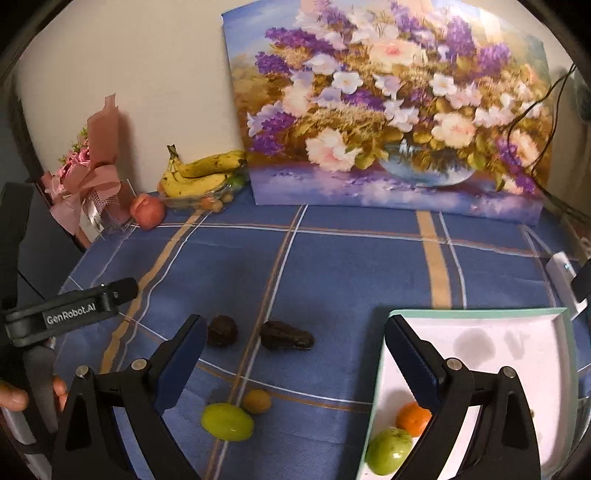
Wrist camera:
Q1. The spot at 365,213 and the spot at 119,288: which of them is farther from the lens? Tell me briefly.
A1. It's the spot at 365,213.

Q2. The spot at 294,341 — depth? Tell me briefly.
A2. 0.207 m.

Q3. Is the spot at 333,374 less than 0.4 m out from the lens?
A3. yes

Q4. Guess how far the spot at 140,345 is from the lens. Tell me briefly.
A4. About 0.248 m.

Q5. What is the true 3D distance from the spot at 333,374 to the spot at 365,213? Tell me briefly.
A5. My estimate is 0.246 m.

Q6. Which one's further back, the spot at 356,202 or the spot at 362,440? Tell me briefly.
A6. My answer is the spot at 356,202.

